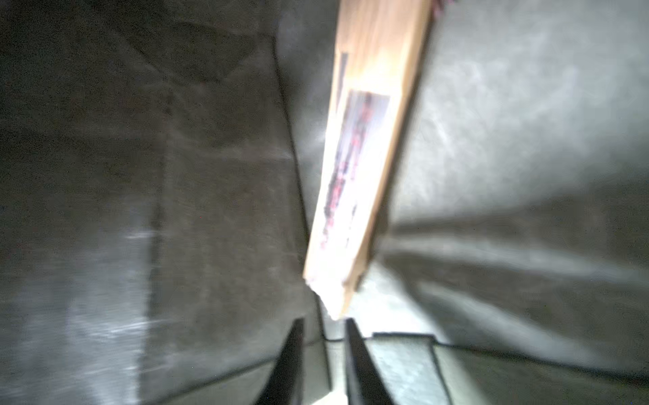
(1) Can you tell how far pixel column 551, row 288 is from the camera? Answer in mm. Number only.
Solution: 61
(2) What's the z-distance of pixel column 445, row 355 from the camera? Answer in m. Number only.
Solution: 0.089
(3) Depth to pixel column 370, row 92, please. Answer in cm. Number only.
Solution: 10.1
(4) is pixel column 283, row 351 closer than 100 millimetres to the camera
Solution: yep
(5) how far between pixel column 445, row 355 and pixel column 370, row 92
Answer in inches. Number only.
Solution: 4.2
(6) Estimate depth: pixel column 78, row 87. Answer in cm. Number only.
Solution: 13.0
